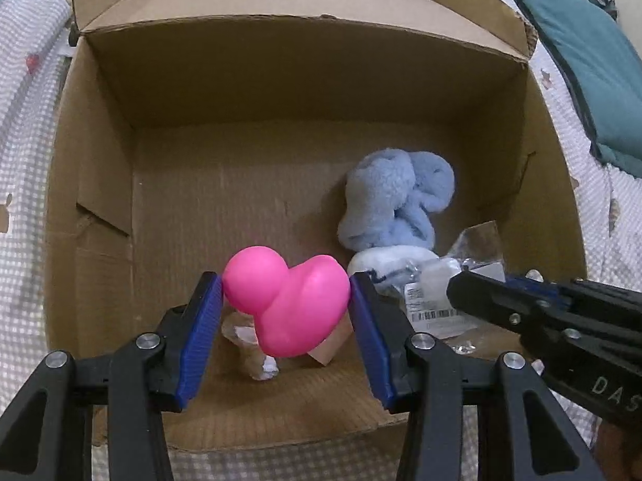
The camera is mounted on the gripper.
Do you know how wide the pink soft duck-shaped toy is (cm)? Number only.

3.5

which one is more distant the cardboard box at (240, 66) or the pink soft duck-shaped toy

cardboard box

